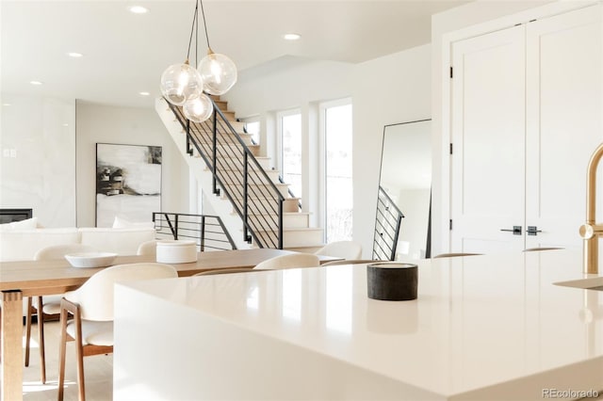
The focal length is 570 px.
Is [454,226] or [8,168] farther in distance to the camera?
[8,168]

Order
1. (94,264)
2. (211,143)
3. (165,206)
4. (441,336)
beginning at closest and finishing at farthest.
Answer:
(441,336) < (94,264) < (211,143) < (165,206)

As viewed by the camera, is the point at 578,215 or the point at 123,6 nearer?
the point at 578,215

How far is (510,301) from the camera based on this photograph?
3.42ft

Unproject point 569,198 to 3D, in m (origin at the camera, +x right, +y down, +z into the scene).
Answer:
(1.80, -0.02, 3.87)

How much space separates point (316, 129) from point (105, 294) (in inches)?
209

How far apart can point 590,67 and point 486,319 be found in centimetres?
343

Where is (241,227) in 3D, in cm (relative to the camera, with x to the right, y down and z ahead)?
(-65, 29, 625)

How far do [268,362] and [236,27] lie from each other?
481 cm

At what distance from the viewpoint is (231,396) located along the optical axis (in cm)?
86

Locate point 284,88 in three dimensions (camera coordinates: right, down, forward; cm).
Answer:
(-25, -163, 830)

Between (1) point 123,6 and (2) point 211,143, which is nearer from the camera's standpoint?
(1) point 123,6

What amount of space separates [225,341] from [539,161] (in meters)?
3.67

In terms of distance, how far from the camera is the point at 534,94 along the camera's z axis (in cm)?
406

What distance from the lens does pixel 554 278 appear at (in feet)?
4.73

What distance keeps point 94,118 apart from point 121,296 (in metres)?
10.0

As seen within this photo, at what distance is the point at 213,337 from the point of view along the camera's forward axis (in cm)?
91

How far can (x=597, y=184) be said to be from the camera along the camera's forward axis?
368cm

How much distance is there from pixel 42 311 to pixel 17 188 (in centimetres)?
667

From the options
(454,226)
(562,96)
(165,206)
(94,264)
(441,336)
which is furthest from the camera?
(165,206)

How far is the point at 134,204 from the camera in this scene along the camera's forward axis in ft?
35.1

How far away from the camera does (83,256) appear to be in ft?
10.8

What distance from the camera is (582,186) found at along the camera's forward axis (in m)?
3.82
